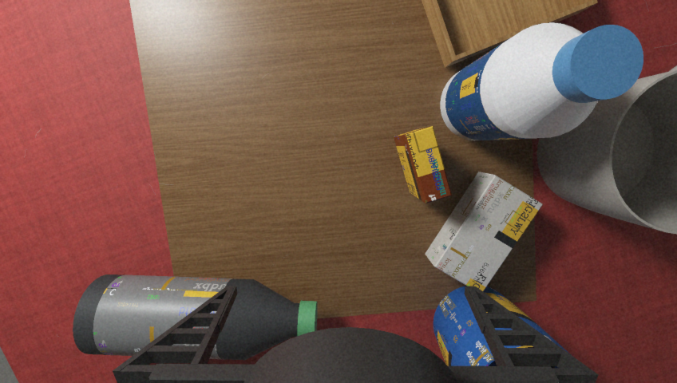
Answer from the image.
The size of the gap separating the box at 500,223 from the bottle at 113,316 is 98 millimetres.
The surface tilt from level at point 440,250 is 89°.
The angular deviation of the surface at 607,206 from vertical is 1°.
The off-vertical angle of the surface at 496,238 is 90°.
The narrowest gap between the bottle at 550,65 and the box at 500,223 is 26 millimetres.
